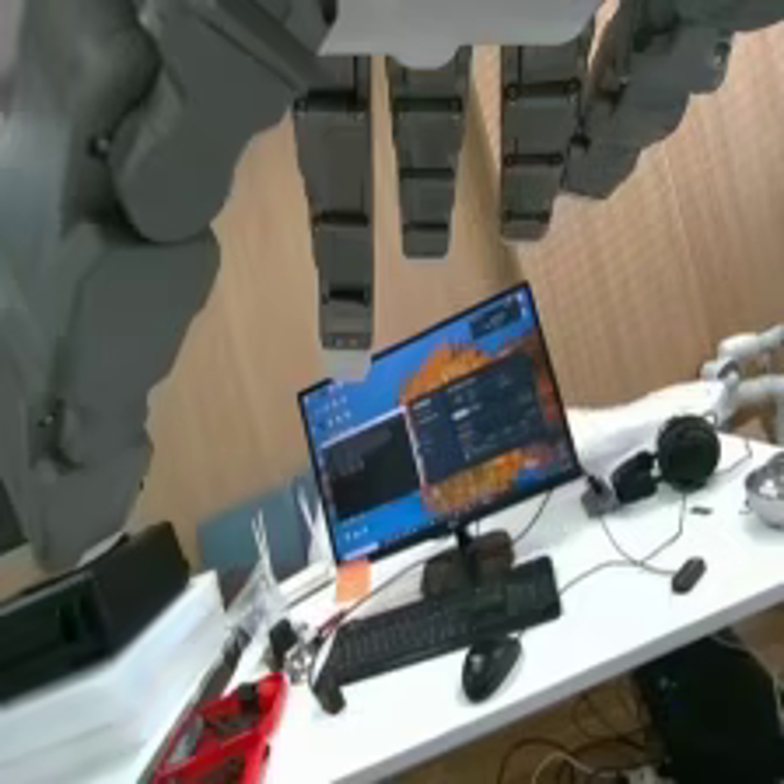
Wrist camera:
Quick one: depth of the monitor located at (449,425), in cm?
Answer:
103.3 centimeters
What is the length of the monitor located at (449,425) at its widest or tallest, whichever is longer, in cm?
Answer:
53.7 centimeters
